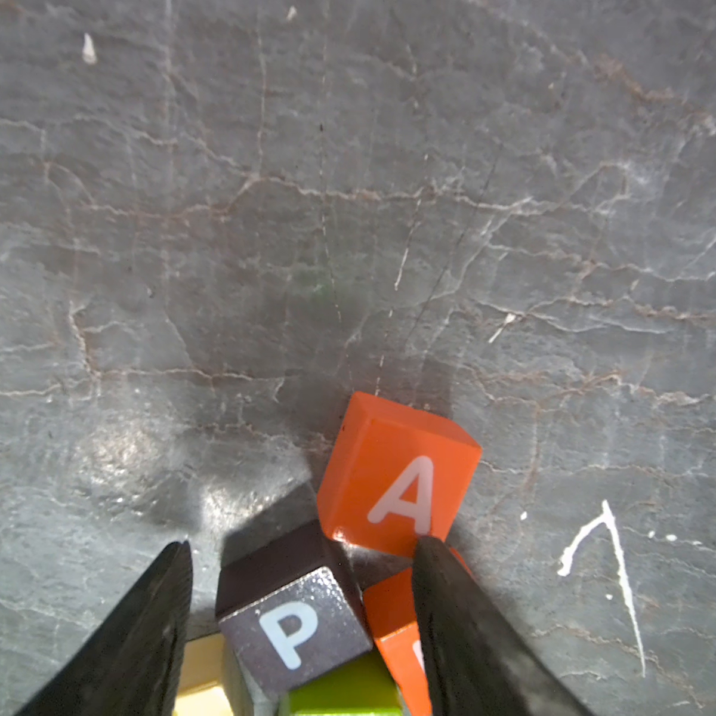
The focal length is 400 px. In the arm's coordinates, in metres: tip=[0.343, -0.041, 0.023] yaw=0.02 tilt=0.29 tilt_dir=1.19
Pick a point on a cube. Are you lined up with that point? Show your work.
Cube: pixel (356, 690)
Going straight down, the gripper lands at: (302, 563)
Offset right in the picture ≈ 0.014 m
Offset up in the picture ≈ -0.039 m
Picture right, in the arm's axes = (cos(yaw), sin(yaw)) = (cos(0.02), sin(0.02)) = (1.000, 0.020)
Picture up, in the arm's axes = (-sin(yaw), cos(yaw)) = (-0.020, 1.000)
Move = offset right × picture right + offset up × picture up = 0.014 × (1.000, 0.020) + (-0.039) × (-0.020, 1.000) = (0.015, -0.039) m
New position = tip + move = (0.343, -0.041) + (0.015, -0.039) = (0.358, -0.080) m
Distance to move = √(0.015² + (-0.039)²) = 0.042 m
Lined up (within 0.02 m)? 0.042 ≥ 0.02, so no
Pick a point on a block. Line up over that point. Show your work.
Block: pixel (288, 600)
Going straight down, the gripper lands at: (302, 563)
Offset right in the picture ≈ -0.004 m
Offset up in the picture ≈ -0.008 m
Picture right, in the arm's axes = (cos(yaw), sin(yaw)) = (cos(0.02), sin(0.02)) = (1.000, 0.020)
Picture up, in the arm's axes = (-sin(yaw), cos(yaw)) = (-0.020, 1.000)
Move = offset right × picture right + offset up × picture up = -0.004 × (1.000, 0.020) + (-0.008) × (-0.020, 1.000) = (-0.004, -0.008) m
New position = tip + move = (0.343, -0.041) + (-0.004, -0.008) = (0.339, -0.049) m
Distance to move = √((-0.004)² + (-0.008)²) = 0.009 m
Lined up already (within 0.02 m)? 0.009 < 0.02, so yes
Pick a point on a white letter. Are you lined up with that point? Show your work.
White letter: pixel (284, 642)
Going straight down, the gripper lands at: (302, 563)
Offset right in the picture ≈ -0.004 m
Offset up in the picture ≈ -0.020 m
Picture right, in the arm's axes = (cos(yaw), sin(yaw)) = (cos(0.02), sin(0.02)) = (1.000, 0.020)
Picture up, in the arm's axes = (-sin(yaw), cos(yaw)) = (-0.020, 1.000)
Move = offset right × picture right + offset up × picture up = -0.004 × (1.000, 0.020) + (-0.020) × (-0.020, 1.000) = (-0.004, -0.020) m
New position = tip + move = (0.343, -0.041) + (-0.004, -0.020) = (0.339, -0.061) m
Distance to move = √((-0.004)² + (-0.020)²) = 0.02040 m
Lined up (within 0.02 m)? 0.02040 ≥ 0.02, so no
